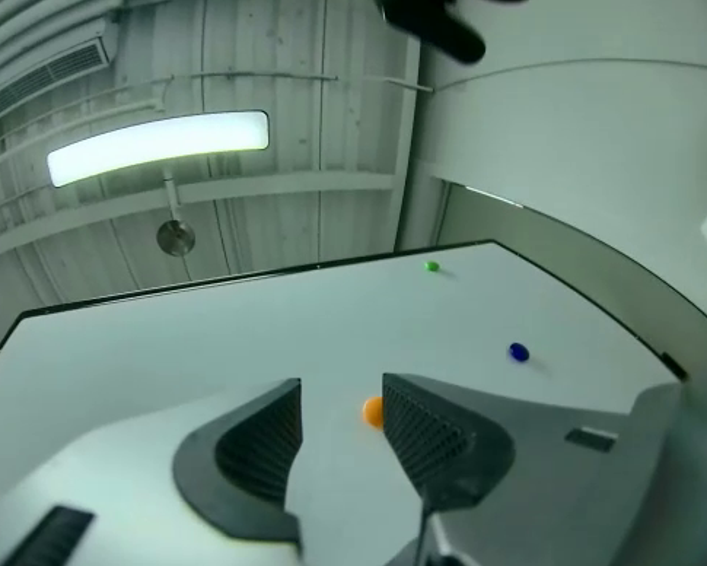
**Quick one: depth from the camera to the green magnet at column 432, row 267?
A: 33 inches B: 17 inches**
B

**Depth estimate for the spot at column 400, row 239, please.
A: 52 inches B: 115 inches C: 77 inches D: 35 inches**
C

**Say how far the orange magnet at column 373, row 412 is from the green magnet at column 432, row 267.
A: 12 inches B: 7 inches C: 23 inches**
A

